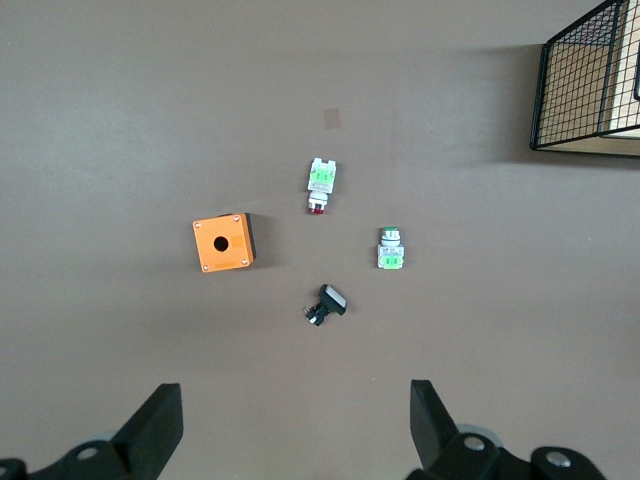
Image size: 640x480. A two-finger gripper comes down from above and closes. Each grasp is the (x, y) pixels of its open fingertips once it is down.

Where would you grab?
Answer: [[303, 183], [338, 189]]

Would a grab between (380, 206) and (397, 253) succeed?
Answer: No

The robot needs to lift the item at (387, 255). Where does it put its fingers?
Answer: [[370, 246], [407, 246]]

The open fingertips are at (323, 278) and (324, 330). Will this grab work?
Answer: Yes

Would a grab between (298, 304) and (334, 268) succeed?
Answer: No

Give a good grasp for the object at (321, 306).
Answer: [[314, 286], [343, 317]]

